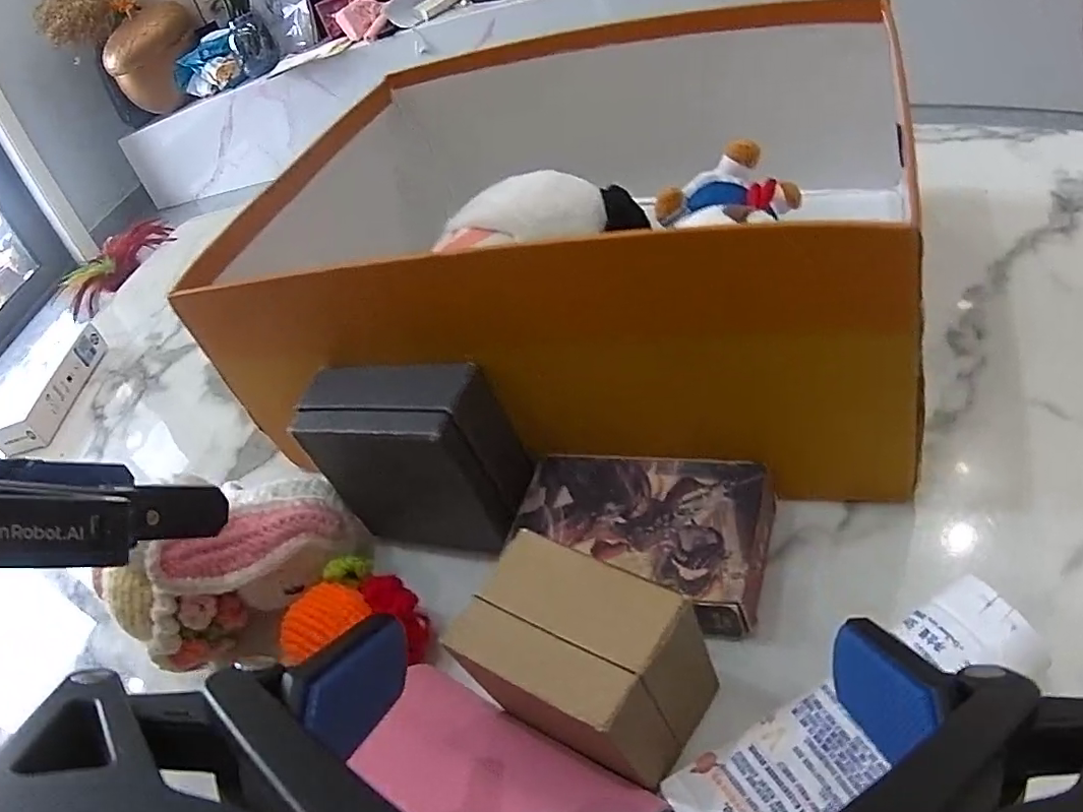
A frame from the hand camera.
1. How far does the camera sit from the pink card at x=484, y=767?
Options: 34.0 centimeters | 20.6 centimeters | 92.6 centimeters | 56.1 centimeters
20.6 centimeters
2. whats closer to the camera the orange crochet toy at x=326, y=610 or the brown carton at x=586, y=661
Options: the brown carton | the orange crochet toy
the brown carton
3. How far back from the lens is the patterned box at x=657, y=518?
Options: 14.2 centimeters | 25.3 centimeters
25.3 centimeters
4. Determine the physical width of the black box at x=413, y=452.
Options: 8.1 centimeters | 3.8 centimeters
8.1 centimeters
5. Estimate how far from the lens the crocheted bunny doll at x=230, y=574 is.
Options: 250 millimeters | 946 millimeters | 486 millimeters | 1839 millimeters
250 millimeters
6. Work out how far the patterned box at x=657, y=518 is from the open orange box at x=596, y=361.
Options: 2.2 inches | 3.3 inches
2.2 inches
